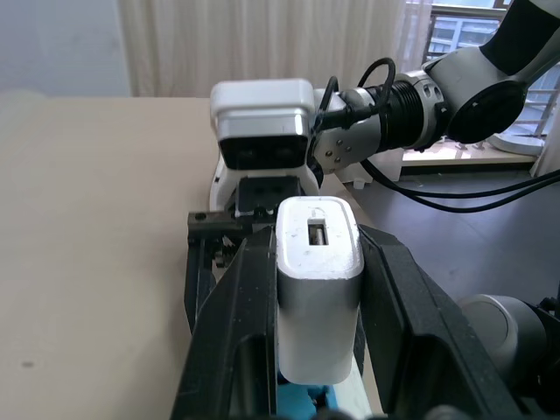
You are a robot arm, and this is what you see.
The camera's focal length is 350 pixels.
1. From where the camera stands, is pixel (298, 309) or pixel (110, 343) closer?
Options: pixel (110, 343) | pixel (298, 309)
pixel (298, 309)
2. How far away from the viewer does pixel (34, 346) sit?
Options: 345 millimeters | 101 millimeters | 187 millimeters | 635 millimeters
187 millimeters
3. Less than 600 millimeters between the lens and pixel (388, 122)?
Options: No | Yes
Yes
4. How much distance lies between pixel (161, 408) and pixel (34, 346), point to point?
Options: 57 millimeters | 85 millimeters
85 millimeters
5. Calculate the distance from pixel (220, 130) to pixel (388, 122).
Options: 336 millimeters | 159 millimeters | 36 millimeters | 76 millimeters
159 millimeters
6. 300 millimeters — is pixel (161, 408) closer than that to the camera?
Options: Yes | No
Yes
